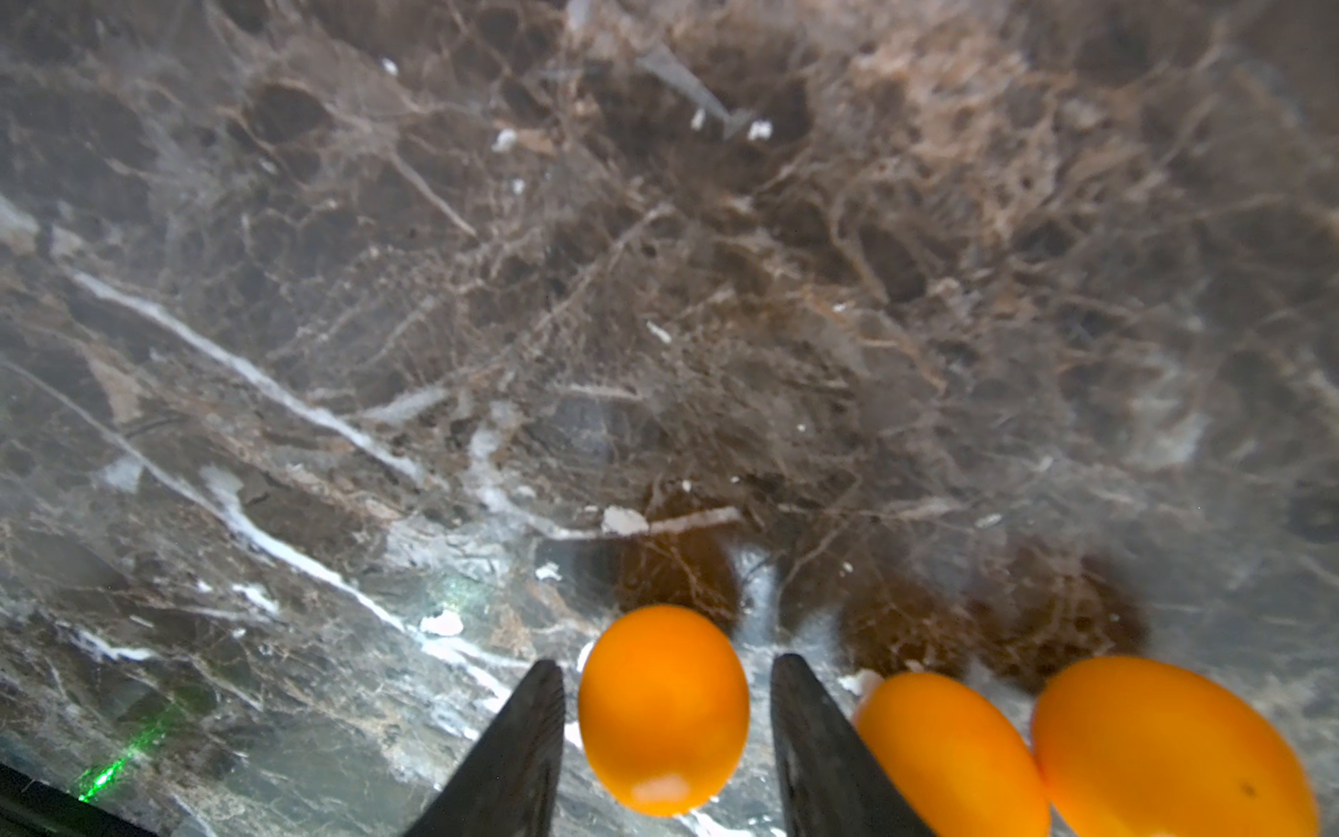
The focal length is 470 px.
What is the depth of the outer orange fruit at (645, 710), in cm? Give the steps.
Actual size ≈ 3.1 cm
Edges: (578, 710), (748, 710)
Size in the image = 748 - 578 = 170 px
Distance = focal length × actual size / size in the image = 470 × 3.1 / 170 = 8.6 cm
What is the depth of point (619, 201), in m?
0.076
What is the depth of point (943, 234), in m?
0.070
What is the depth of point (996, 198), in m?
0.068
